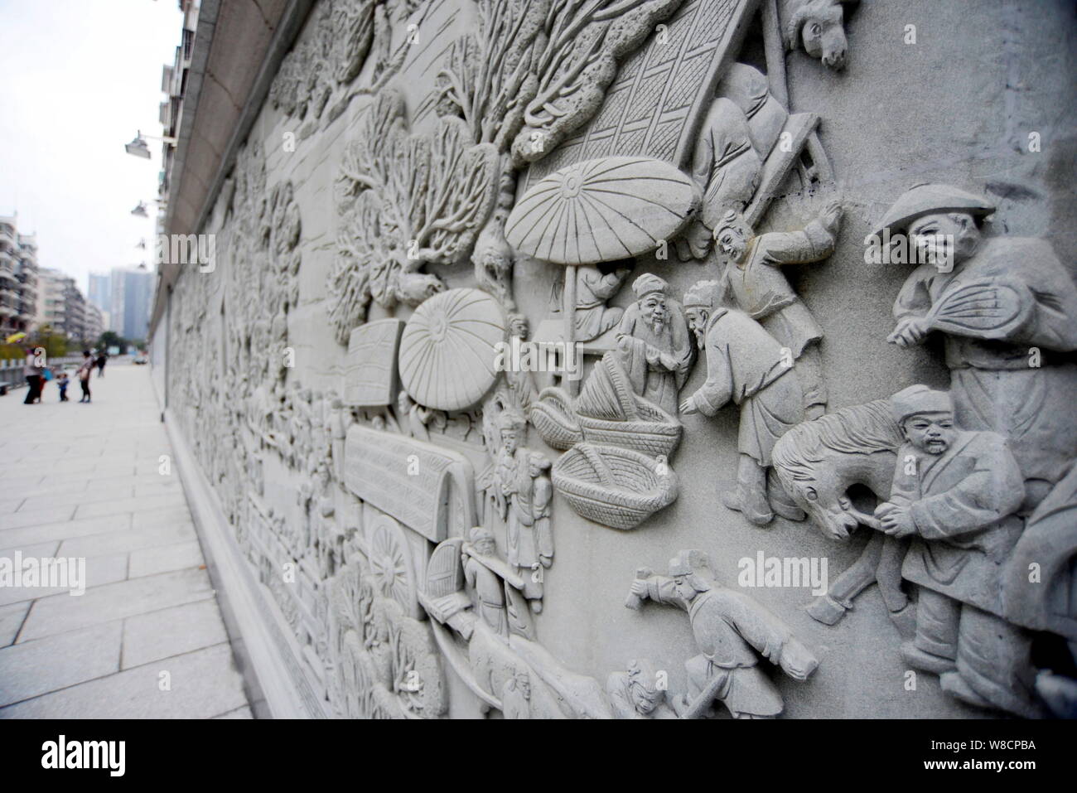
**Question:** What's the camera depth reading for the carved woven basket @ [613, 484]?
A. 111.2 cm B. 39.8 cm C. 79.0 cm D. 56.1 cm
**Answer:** C

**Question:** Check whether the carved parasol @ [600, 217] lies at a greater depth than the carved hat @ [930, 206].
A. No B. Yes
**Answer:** B

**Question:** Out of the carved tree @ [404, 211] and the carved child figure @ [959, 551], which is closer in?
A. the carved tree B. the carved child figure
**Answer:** B

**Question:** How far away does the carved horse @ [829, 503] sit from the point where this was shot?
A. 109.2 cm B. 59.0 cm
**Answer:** B

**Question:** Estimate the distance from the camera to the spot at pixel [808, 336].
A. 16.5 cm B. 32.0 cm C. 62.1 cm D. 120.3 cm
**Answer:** C

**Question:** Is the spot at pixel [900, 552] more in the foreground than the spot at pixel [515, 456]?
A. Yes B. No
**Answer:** A

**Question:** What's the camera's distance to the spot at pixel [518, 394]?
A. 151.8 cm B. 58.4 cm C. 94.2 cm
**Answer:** C

